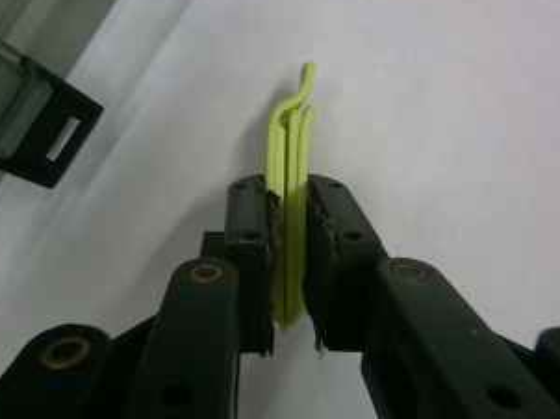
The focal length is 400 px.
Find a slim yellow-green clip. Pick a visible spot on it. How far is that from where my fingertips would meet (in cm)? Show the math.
Where the fingertips would meet: pixel (281, 223), depth ≈ 11.4 cm
Slim yellow-green clip: pixel (292, 119), depth ≈ 8.7 cm
Forward = object depth - fingertip depth = 8.7 - 11.4 = -2.7 cm
Right of the fingertips ≈ 0.0 cm
Down from the fingertips ≈ -2.4 cm
Total distance = √(forward² + right² + down²) = √((-2.7)² + 0.0² + (-2.4)²) = 3.6 cm
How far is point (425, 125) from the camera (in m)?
0.116
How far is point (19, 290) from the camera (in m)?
0.116
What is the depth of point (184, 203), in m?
0.116
